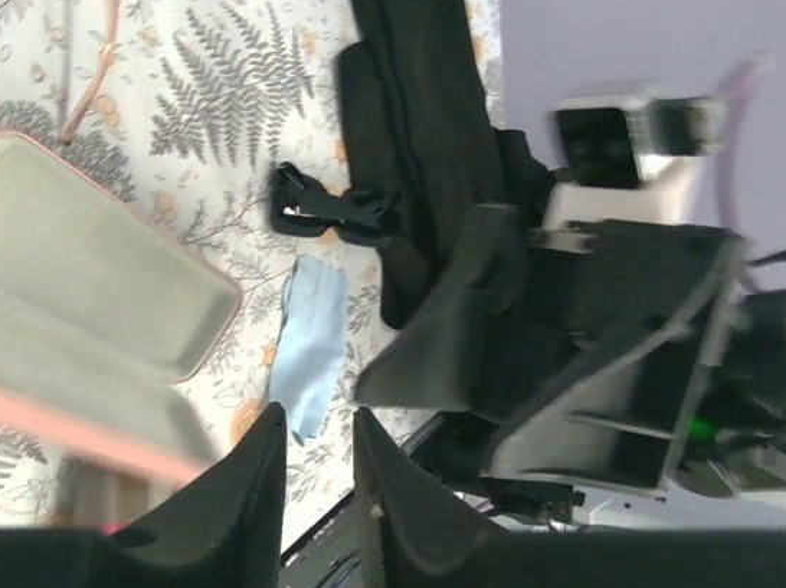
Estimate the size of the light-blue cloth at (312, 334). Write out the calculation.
Physical size ≈ 13.5 cm
Edge pixels: (295, 438), (324, 263)
Apparent size = sqrt((324 - 295)^2 + (438 - 263)^2) = 177 px
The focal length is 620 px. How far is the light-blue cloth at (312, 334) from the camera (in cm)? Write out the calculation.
Depth = focal length * physical size / apparent size = 620 * 13.5 / 177 = 47.3 cm
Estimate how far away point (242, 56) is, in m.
0.391
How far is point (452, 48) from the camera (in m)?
0.556
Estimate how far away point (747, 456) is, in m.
0.321
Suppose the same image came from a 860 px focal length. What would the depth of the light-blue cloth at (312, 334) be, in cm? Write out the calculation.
Depth = focal length * physical size / apparent size = 860 * 13.5 / 177 = 65.6 cm
